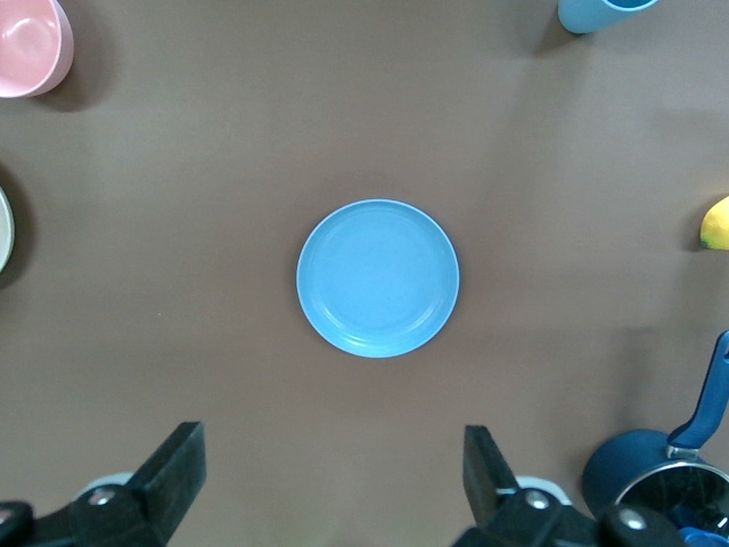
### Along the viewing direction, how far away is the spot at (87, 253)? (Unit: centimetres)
Around 55.9 cm.

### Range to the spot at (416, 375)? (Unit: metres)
Roughly 0.586 m.

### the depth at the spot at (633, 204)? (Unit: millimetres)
I'd estimate 537 mm.

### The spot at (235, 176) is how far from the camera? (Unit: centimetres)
53.7 cm or so.

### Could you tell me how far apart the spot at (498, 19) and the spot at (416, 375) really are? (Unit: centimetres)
It's about 44.1 cm.

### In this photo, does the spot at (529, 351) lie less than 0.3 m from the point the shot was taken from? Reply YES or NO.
NO.

